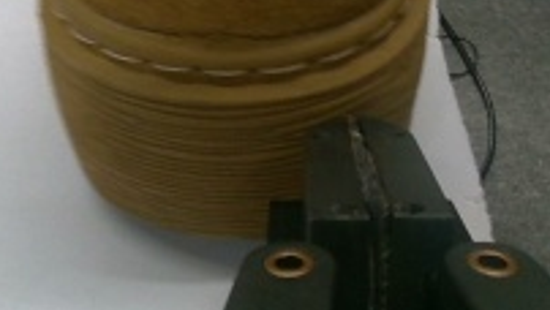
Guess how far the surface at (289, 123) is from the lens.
95 mm.

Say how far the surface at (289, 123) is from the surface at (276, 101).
5 mm.

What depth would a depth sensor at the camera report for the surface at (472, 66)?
1047 mm.

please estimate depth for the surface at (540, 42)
1092 mm.

